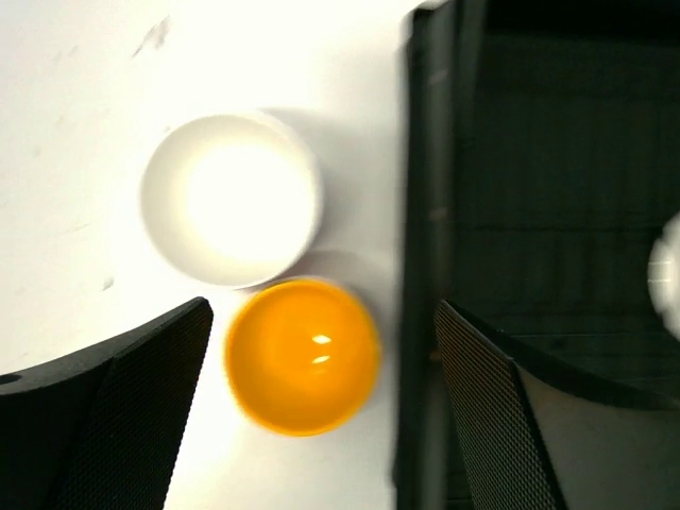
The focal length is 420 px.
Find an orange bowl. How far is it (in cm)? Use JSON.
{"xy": [302, 356], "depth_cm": 33.2}
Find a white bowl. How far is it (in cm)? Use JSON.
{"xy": [232, 199], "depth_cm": 35.6}
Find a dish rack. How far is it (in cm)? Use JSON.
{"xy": [531, 213], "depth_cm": 35.6}
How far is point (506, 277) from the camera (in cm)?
35.4
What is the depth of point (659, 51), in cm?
35.7
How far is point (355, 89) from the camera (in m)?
0.367
